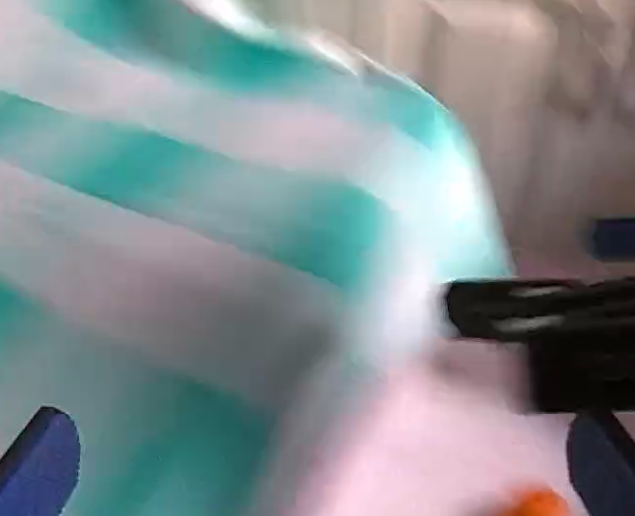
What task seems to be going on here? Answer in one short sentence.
A robot seems to be moving or handling a striped cloth, though the blur makes it hard to be sure.
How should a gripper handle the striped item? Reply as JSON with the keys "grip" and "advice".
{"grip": "gentle pinch", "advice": "It looks like soft fabric, so pinch an edge or fold and lift slowly so it doesn't snag."}
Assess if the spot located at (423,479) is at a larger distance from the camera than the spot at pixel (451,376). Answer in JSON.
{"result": false}
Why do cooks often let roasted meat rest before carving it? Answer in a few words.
So it keeps more of its juices
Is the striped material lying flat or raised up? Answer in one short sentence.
It looks raised up and bunched rather than lying flat.
